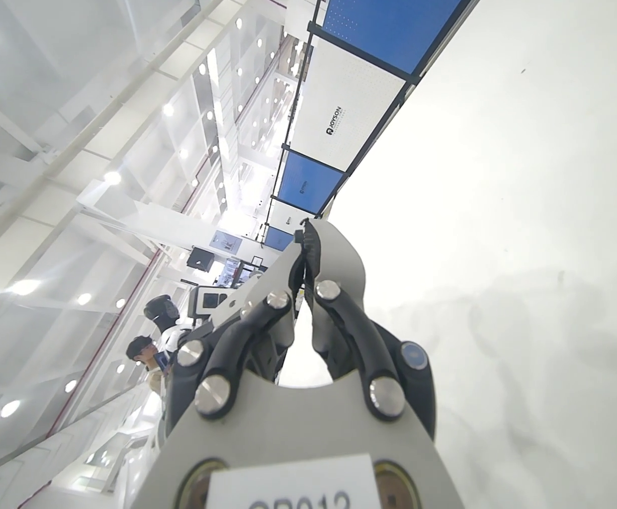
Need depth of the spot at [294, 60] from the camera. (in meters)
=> That's 5.525 meters.
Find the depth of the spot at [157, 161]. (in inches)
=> About 175.9 inches from the camera.
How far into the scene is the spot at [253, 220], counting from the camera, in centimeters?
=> Roughly 594.6 centimeters.
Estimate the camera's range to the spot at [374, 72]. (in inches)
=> The camera is 76.5 inches from the spot at [374, 72].
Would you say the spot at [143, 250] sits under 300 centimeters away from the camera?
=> Nope.
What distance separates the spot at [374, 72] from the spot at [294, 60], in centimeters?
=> Looks like 501.0 centimeters.
